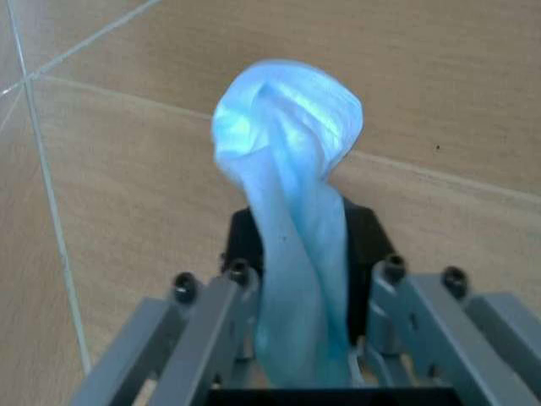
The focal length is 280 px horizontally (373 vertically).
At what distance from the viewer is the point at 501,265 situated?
11.5 cm

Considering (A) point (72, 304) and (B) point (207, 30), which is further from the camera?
(B) point (207, 30)

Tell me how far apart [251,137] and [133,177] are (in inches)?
2.65

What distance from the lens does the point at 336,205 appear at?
0.112 m

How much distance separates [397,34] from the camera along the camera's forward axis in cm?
15.2

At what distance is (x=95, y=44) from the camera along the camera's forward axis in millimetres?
173

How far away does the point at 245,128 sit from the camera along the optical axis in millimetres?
126

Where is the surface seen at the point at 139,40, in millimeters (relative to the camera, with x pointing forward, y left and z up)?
(170, 81, 78)

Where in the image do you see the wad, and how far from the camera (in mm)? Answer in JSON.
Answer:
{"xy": [287, 127], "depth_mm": 120}

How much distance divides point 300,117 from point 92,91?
12.8 cm

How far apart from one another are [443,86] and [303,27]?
0.265 feet

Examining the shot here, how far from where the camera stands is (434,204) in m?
0.124

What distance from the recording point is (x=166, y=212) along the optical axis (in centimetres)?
13.6

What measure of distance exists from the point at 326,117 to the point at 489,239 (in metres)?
0.083

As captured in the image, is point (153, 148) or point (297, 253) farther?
point (153, 148)

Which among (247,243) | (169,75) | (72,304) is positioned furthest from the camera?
(169,75)

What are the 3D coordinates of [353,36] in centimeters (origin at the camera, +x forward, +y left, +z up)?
(15.5, -5.0, 7.3)

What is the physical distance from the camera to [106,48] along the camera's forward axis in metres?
0.171
